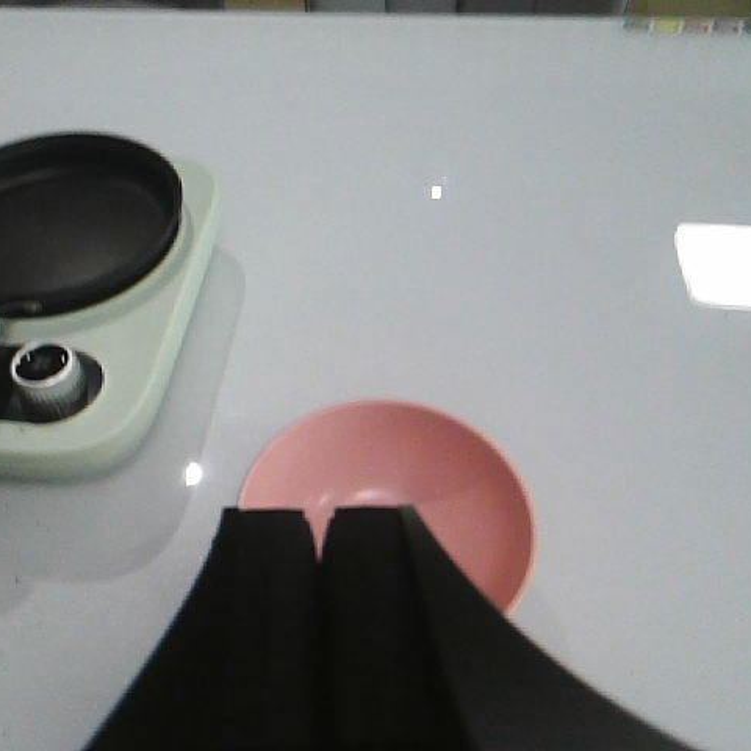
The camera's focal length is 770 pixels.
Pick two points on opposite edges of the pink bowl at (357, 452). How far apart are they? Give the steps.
Actual span ≈ 12.7 cm
Edge pixels: (269, 445), (532, 530)
Span in pixels = √((532 - 269)² + (530 - 445)²) = 276 px
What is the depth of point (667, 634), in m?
0.367
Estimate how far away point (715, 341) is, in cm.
48.6
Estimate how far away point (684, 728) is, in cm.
34.0
